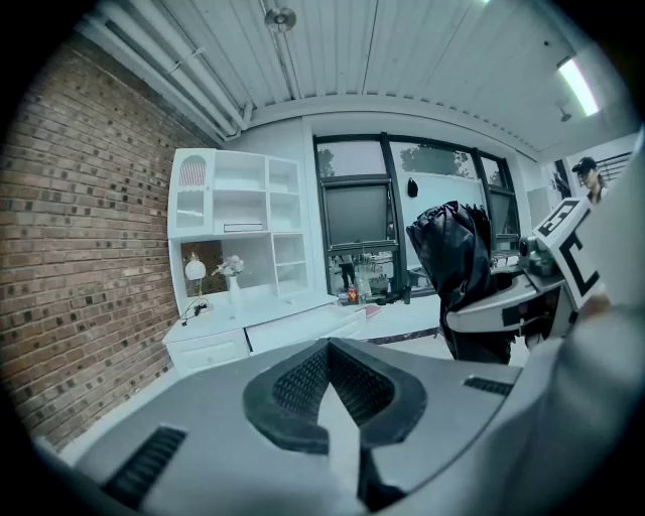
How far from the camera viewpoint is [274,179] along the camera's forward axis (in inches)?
50.77

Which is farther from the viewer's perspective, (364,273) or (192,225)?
(364,273)

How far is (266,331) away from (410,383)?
812 millimetres

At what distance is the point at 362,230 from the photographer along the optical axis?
5.744 feet

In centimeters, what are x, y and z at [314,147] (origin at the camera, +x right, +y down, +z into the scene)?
(-13.5, -143.3, 167.8)

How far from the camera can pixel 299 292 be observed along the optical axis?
1.202 m

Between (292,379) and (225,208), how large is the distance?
137.6 cm

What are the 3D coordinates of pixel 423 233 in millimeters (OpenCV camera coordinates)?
(91, -25, 126)

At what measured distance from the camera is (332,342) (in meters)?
0.099

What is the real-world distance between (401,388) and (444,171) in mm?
2651

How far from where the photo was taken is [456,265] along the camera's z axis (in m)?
0.108

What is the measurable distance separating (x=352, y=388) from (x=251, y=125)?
2.297 meters

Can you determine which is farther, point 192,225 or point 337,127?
point 337,127

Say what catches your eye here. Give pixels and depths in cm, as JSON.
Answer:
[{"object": "umbrella", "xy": [459, 252], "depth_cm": 10.6}]

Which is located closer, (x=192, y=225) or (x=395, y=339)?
(x=192, y=225)

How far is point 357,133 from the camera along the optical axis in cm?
163.4

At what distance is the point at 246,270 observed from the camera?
1502 mm

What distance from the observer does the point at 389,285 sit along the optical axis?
6.098 ft
